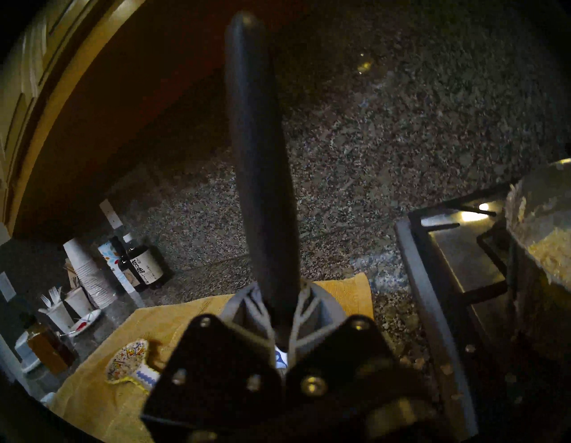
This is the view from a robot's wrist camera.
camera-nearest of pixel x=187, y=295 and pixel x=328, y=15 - Pixel x=328, y=15
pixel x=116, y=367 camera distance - 34.1 centimeters
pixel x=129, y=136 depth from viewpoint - 56.8 centimeters
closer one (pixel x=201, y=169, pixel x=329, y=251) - Pixel x=329, y=251
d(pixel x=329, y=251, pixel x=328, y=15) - 47.4 centimeters
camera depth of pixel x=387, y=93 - 38.5 centimeters
